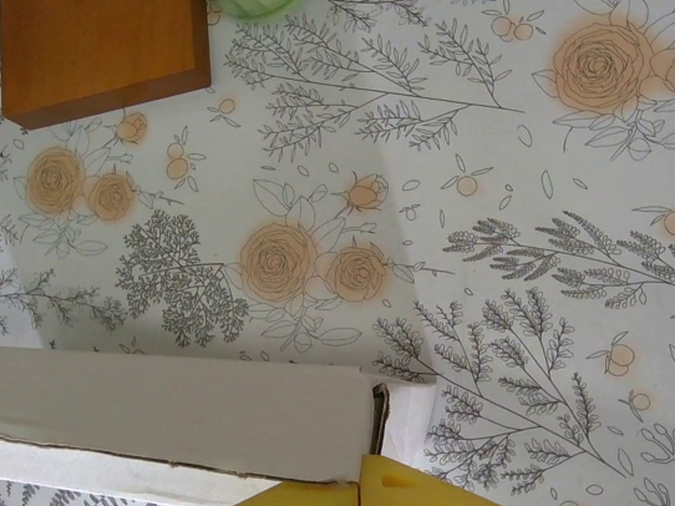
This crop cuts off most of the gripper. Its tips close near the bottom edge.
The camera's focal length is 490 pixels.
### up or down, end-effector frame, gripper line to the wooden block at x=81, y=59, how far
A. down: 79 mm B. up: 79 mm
B

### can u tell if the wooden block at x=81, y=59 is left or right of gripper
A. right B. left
B

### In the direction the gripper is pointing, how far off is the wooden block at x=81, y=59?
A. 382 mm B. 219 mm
B

